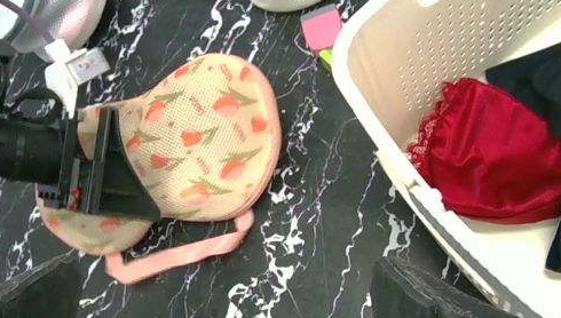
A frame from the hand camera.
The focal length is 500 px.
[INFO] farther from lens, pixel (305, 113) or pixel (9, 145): Pixel (305, 113).
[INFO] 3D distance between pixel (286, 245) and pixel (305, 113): 15.0 cm.
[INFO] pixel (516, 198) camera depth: 42.1 cm.
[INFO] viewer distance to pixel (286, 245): 50.2 cm.
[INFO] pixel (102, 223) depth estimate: 50.8 cm.
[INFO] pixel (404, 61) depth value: 39.5 cm.
